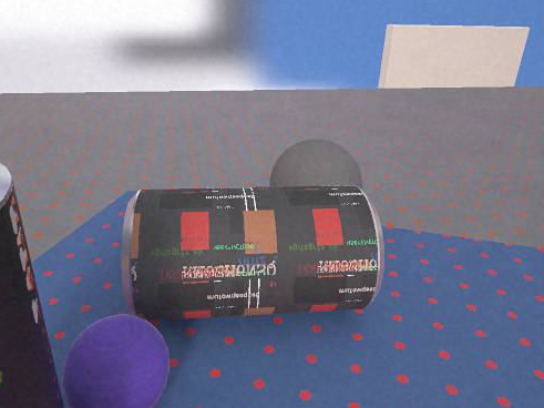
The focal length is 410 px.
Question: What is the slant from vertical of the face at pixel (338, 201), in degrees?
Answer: 74 degrees.

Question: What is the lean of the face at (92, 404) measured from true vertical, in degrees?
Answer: 12 degrees.

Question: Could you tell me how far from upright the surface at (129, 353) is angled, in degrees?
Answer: 54 degrees.

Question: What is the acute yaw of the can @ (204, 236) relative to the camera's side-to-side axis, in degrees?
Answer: 8 degrees.

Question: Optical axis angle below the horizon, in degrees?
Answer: 26 degrees.

